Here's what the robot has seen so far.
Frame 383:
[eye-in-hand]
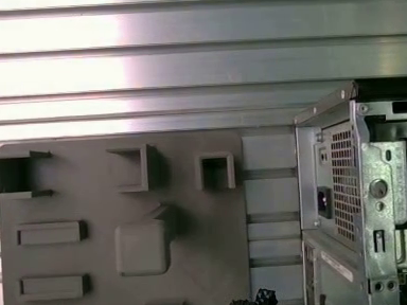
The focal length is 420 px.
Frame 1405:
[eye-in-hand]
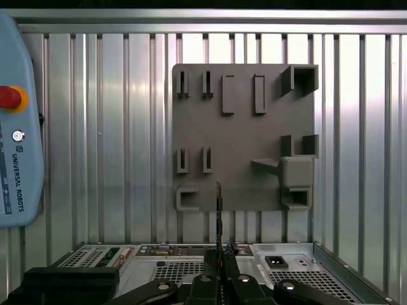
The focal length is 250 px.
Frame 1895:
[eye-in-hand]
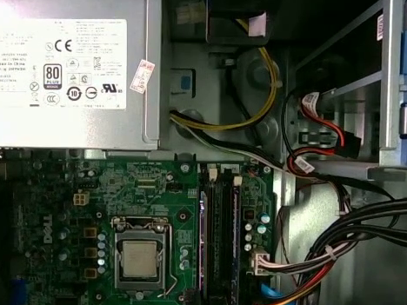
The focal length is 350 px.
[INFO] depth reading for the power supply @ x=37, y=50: 161 millimetres
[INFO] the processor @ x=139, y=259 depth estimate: 296 millimetres
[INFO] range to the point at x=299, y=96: 302 millimetres
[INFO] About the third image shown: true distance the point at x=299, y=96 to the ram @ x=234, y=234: 131 millimetres
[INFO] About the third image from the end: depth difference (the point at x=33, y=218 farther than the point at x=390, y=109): 167 millimetres
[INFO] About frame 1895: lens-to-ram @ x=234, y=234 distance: 296 millimetres
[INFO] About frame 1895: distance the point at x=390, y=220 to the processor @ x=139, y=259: 219 millimetres
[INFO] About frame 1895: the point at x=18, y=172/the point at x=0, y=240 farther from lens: the point at x=18, y=172
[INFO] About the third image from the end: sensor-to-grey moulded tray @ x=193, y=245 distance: 375 millimetres
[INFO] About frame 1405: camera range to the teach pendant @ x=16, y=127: 336 millimetres
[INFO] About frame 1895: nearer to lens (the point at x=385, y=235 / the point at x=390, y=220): the point at x=385, y=235
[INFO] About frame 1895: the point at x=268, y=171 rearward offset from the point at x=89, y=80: 147 millimetres
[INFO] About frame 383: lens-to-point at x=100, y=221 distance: 377 millimetres
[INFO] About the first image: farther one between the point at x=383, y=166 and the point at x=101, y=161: the point at x=101, y=161
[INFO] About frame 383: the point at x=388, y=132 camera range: 212 millimetres
